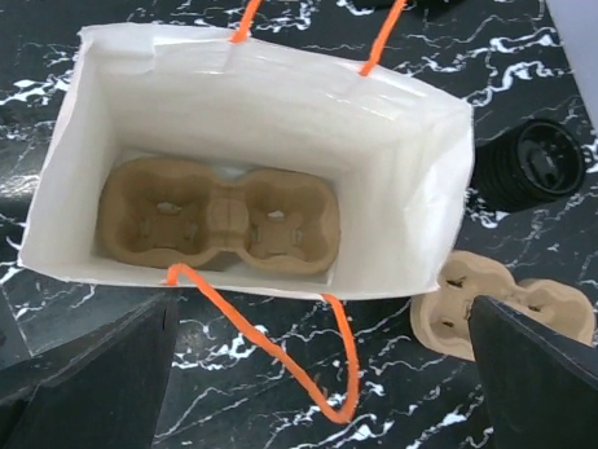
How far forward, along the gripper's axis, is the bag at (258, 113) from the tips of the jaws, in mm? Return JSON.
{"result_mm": 210}
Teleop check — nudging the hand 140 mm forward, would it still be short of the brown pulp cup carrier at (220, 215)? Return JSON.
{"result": true}
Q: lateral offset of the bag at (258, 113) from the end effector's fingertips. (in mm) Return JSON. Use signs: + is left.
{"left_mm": 45}
